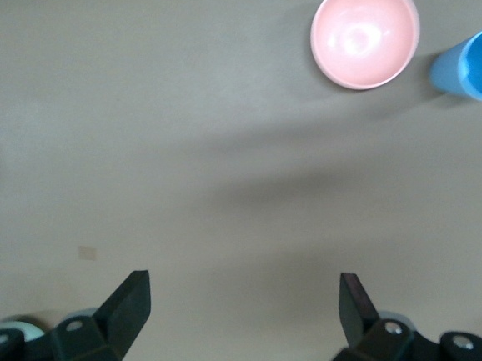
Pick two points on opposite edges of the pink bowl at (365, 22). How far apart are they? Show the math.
True size ≈ 13.8 cm
Edges: (311, 32), (419, 32)
Size in pixels = 419 − 311 = 108 px
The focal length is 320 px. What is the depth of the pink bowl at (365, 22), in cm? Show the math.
Depth = focal length × true size / size in pixels = 320 × 13.8 / 108 = 40.9 cm
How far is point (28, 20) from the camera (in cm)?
47.0
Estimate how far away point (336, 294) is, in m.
0.540
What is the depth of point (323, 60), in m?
0.437
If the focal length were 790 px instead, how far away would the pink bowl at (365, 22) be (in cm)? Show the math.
Depth = focal length × true size / size in pixels = 790 × 13.8 / 108 = 100.9 cm
